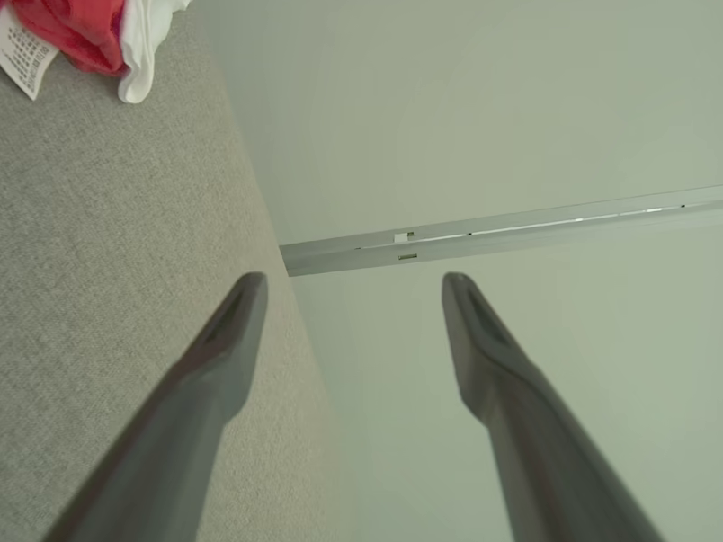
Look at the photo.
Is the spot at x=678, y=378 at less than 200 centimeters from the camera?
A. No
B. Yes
B
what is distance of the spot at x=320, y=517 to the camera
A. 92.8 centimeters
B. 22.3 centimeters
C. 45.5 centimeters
C
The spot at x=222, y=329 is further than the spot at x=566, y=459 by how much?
2.3 centimeters
